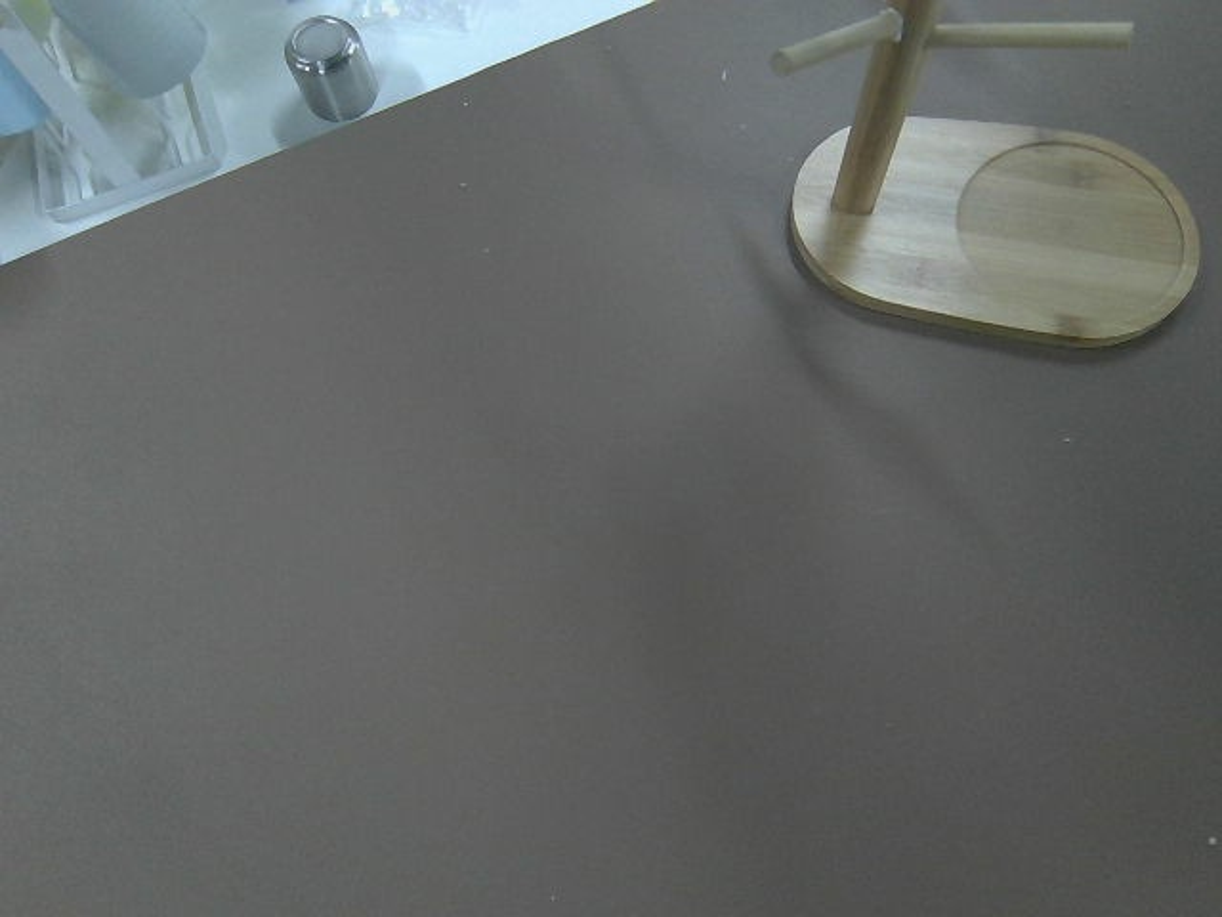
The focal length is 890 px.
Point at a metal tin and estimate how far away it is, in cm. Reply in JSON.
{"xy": [325, 52], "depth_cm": 64.0}
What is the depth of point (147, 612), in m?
0.439
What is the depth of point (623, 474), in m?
0.454
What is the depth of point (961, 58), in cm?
54.6
